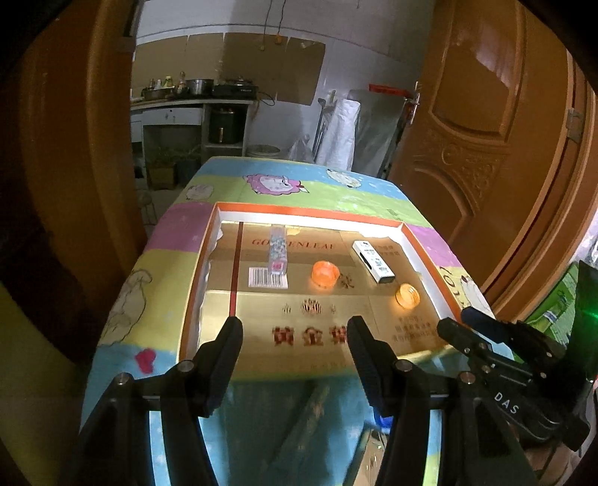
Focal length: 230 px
What's the camera's distance to the surface at 305,128? Roughly is fine. Write numbers in words.
One hundred eighty-eight centimetres

The floral-patterned slim box at 279,252 and the white rectangular box at 373,262: distance? Roughly is fine. Write numbers in words.
Twelve centimetres

What's the straight distance from the surface at 305,128 over to the shallow orange-rimmed cardboard tray at 310,211? Roughly is fine. Write numbers in words.
One hundred ninety-four centimetres

From where this photo was taken, how far away is the white rectangular box at 373,262? Roughly is fine. Write numbers in words.
Twenty-eight centimetres

I want the one farther from the camera, the shallow orange-rimmed cardboard tray at 310,211 or the floral-patterned slim box at 279,252.
The shallow orange-rimmed cardboard tray

distance from camera to the surface at 421,252? Roughly is fine. Write numbers in words.
Thirty-one centimetres

Can you see whether the surface at 269,148 or the surface at 222,452 is farther from the camera?
The surface at 269,148

Given 20 centimetres, is the surface at 301,245 nearer the camera than that?
Nope

